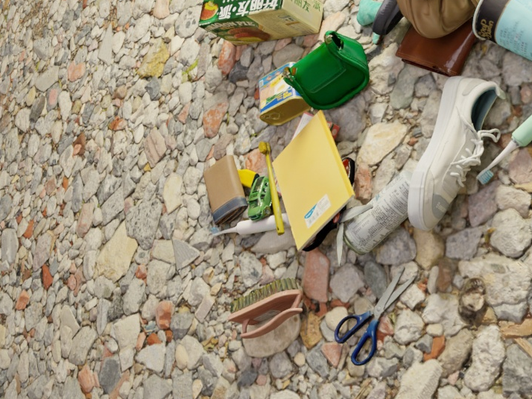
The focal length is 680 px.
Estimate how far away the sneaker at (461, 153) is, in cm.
99.2
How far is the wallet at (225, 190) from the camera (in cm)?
132.8
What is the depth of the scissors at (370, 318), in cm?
105.5
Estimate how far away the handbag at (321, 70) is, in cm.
118.0
